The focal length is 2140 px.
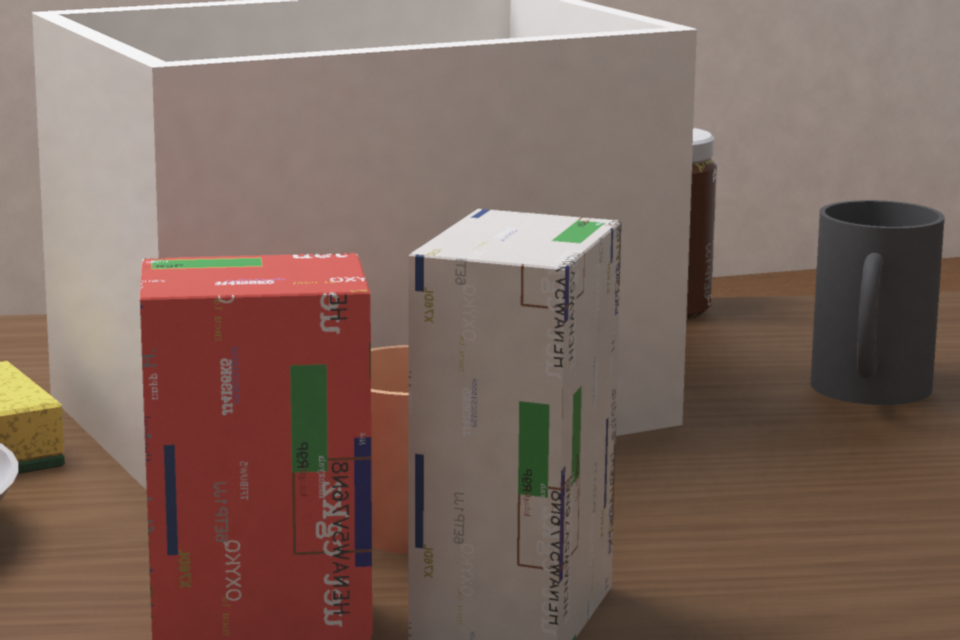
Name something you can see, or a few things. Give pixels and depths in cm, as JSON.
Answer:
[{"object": "box", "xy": [512, 426], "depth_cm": 86.8}]

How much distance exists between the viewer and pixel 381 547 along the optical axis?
101.0 centimetres

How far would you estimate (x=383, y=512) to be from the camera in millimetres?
1001

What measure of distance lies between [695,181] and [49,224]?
1.364ft

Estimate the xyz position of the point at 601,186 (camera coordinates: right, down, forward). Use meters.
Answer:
(0.064, -0.070, 1.127)

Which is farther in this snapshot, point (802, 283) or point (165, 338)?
point (802, 283)

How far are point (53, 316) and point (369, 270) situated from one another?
0.736 feet

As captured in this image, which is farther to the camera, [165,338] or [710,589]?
[710,589]

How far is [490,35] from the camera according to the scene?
1.289m

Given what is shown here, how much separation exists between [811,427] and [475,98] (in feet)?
0.902

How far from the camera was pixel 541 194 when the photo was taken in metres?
1.111

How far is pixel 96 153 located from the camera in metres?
1.092

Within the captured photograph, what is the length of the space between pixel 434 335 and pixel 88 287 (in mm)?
327

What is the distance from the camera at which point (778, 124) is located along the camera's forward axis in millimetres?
4138

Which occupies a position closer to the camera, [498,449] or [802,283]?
[498,449]

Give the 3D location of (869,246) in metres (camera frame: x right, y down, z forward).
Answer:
(0.219, -0.041, 1.204)

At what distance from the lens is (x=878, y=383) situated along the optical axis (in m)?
1.224

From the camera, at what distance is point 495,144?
109.1cm
